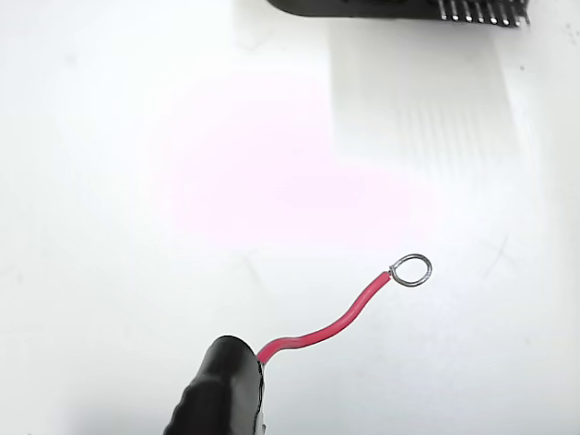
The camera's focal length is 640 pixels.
| the surface at (222, 111) depth estimate | 29.8 cm |
| the surface at (291, 54) depth estimate | 31.4 cm |
| the surface at (370, 384) depth estimate | 23.8 cm |
